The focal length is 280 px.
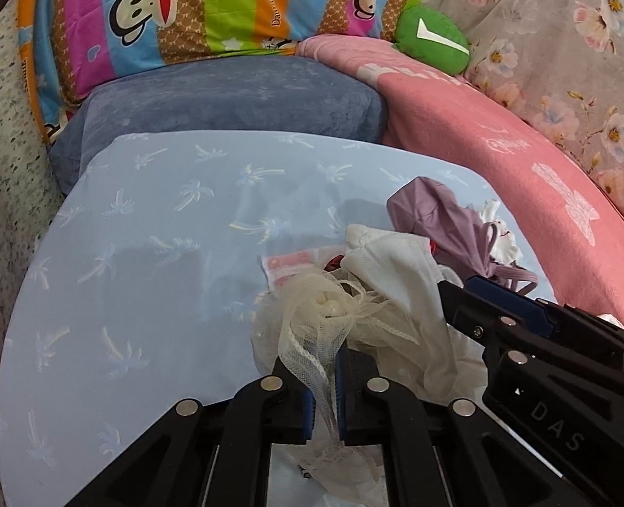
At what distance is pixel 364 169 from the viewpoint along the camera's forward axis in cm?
34.7

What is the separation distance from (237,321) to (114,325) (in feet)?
0.352

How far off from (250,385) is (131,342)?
0.157m

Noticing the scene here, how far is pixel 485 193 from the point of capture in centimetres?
39.1

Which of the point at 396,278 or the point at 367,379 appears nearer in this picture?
the point at 367,379

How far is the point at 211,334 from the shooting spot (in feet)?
0.623

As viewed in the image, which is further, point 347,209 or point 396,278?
point 347,209

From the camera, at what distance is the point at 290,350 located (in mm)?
89

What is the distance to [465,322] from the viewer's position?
10.7 centimetres

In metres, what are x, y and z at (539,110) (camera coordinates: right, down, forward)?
(0.887, -0.580, 0.696)

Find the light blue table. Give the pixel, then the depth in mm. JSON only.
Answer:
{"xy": [143, 259], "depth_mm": 218}

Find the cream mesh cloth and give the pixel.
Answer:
(322, 321)

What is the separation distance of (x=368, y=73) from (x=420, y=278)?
710mm

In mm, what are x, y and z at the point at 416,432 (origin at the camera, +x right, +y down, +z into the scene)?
(25, 44, 54)

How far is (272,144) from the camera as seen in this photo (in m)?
0.355

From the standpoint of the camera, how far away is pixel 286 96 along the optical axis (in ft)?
1.676

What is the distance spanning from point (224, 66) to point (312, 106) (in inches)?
12.62

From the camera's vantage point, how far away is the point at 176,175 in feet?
0.963

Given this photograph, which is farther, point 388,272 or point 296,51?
point 296,51
